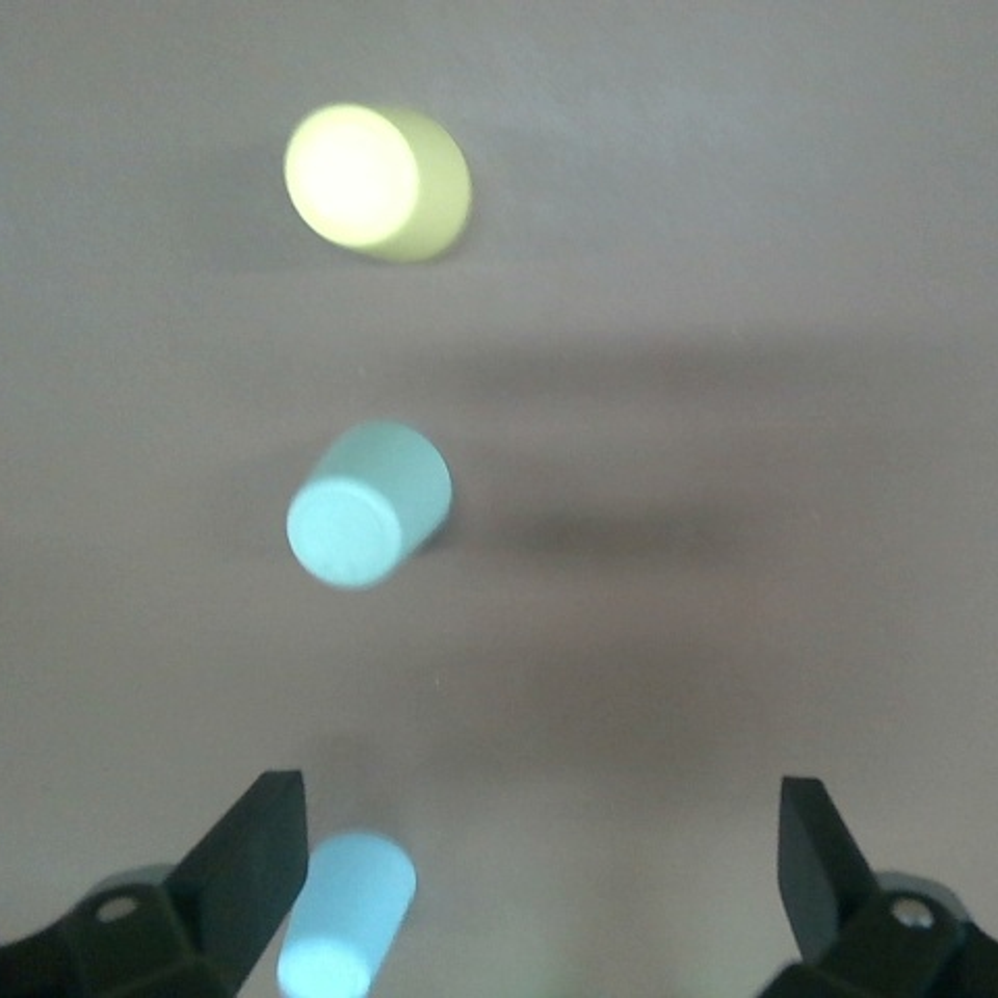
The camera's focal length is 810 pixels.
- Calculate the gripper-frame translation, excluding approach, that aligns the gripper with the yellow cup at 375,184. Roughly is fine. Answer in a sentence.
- Aiming the tool tip at the yellow cup at 375,184 without moving forward requires 3 inches left and 7 inches up.
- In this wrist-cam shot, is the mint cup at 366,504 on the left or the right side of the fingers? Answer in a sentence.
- The mint cup at 366,504 lies to the gripper's left.
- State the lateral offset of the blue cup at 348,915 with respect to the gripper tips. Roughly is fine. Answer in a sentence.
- Taken left-right from the claw, the blue cup at 348,915 is located 6 inches left.
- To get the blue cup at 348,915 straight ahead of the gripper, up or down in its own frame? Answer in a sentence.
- In the gripper frame, pointing straight at the blue cup at 348,915 requires the gripper to move down.
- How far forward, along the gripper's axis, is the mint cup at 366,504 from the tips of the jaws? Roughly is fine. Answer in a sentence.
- The fingertips would come level with the mint cup at 366,504 after a forward move of 9 inches.
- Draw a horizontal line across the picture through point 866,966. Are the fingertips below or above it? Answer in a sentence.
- The fingertips appear above point 866,966 in the picture.
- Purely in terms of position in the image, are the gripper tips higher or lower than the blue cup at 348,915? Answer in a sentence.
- The gripper tips are higher in the image.
